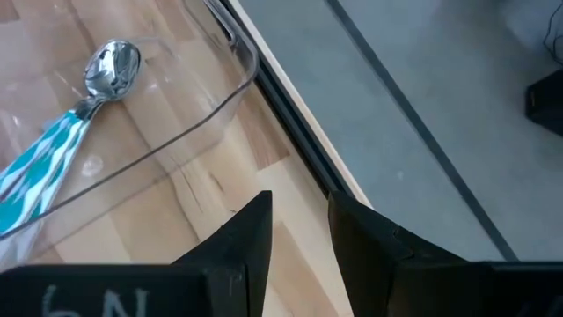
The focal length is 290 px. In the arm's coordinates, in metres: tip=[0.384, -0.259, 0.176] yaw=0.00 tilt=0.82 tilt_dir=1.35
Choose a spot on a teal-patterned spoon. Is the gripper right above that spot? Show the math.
Teal-patterned spoon: pixel (52, 152)
Going straight down, the gripper lands at: (248, 254)
Gap right in the picture: about -0.168 m
Gap up in the picture: about 0.071 m
Picture right, in the arm's axes = (cos(yaw), sin(yaw)) = (cos(0.00), sin(0.00)) = (1.000, 0.000)
Picture up, in the arm's axes = (-sin(yaw), cos(yaw)) = (0.000, 1.000)
Move = gap right * picture right + gap up * picture up = -0.168 * (1.000, 0.000) + 0.071 * (0.000, 1.000) = (-0.168, 0.071) m
Goal = tip + move = (0.384, -0.259) + (-0.168, 0.071) = (0.216, -0.188) m
Length of the move = sqrt((-0.168)^2 + 0.071^2) = 0.182 m
Lined up (within 0.02 m)? 0.182 >= 0.02, so no
